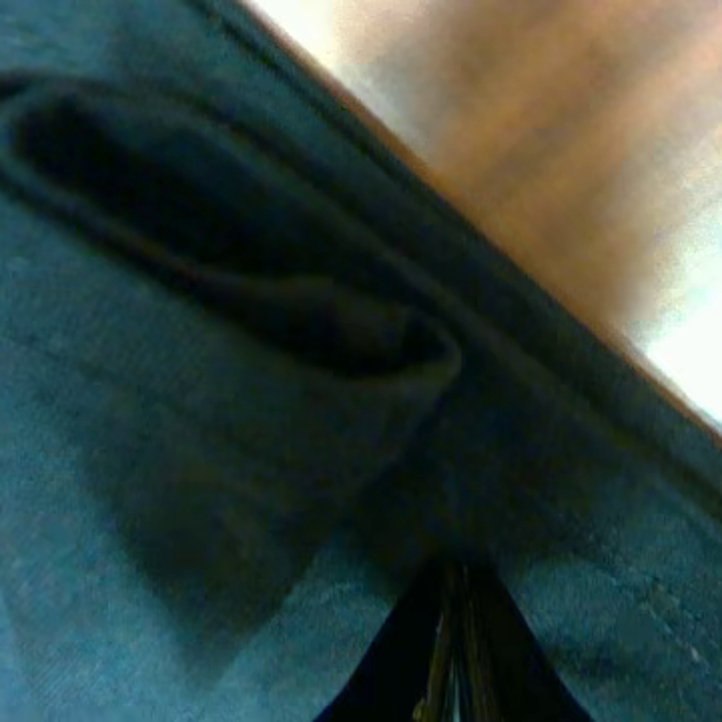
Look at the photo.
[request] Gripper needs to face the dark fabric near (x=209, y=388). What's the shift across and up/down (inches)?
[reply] Just 1.3 inches to the left and 1.2 inches up.
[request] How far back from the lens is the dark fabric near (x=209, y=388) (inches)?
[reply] The camera is 3.5 inches from the dark fabric near (x=209, y=388).
